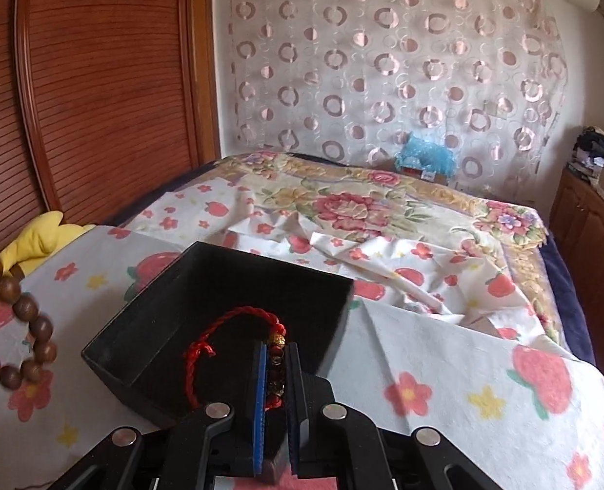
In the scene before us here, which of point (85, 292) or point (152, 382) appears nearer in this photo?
point (152, 382)

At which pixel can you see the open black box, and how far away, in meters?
(160, 340), 0.196 meters

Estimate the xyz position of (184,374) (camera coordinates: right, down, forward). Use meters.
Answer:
(-0.081, 0.089, 0.182)

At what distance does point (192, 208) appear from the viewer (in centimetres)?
87.9

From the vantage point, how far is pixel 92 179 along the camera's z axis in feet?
2.56

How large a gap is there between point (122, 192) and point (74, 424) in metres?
0.96

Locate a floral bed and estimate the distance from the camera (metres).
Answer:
[355, 203], 1.059 metres

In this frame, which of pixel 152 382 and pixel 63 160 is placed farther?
pixel 63 160

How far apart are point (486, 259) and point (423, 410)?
654 millimetres

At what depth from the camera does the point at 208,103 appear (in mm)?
1947

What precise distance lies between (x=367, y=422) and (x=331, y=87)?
200.7 cm

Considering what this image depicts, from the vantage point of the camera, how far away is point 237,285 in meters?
0.22

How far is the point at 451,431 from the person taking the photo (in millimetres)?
152

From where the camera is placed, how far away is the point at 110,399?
0.527ft

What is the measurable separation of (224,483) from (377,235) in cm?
82.4

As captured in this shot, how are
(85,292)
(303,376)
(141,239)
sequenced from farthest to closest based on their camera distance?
(141,239) → (85,292) → (303,376)

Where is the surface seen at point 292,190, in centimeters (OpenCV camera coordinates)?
(-3.3, -20.8, 113.9)

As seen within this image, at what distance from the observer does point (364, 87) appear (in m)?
1.69

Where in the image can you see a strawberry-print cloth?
(472,388)

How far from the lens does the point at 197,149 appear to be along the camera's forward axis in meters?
1.26

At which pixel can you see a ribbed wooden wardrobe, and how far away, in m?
(82, 96), 0.649 m

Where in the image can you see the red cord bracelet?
(228, 340)
